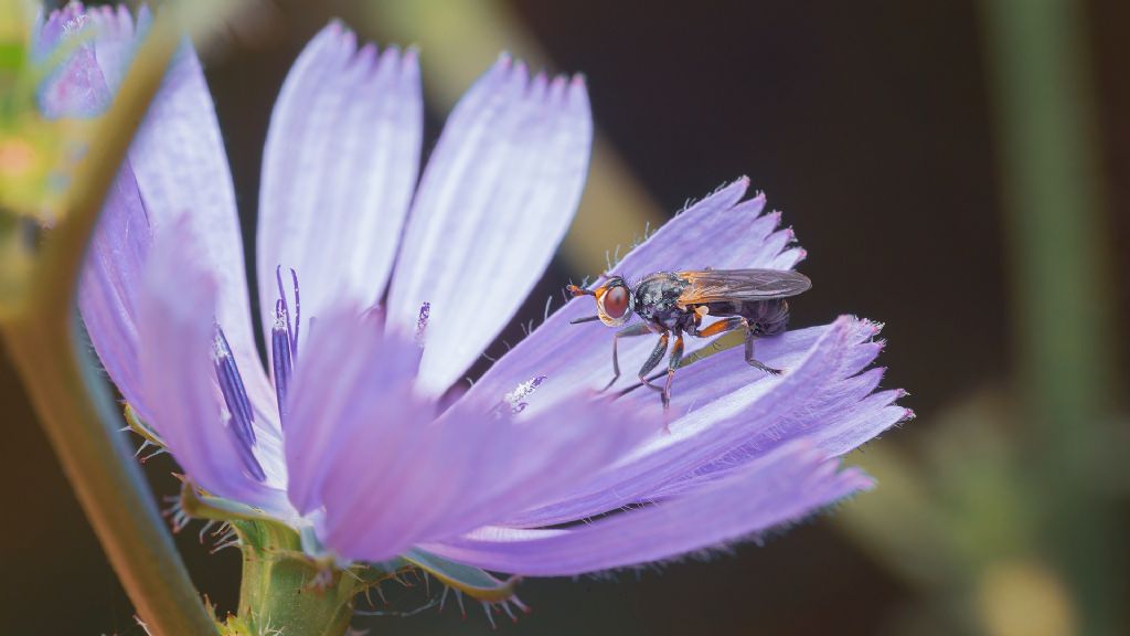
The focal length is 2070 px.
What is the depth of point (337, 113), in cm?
7.5
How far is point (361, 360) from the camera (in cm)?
5.1
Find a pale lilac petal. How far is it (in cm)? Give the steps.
Position in the image: (669, 521)
Edge pixels: (425, 549), (865, 478)
Span in the image = sqrt((865 - 425)^2 + (549 - 478)^2) = 446 px
Actual span: about 1.2 cm
Distance from the camera = focal length * actual span / span in the image = 2070 * 1.2 / 446 = 5.6 cm
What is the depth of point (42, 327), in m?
0.046
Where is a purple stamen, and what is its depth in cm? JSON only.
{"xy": [236, 402], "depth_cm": 6.5}
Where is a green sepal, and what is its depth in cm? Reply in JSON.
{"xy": [462, 576], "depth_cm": 5.9}
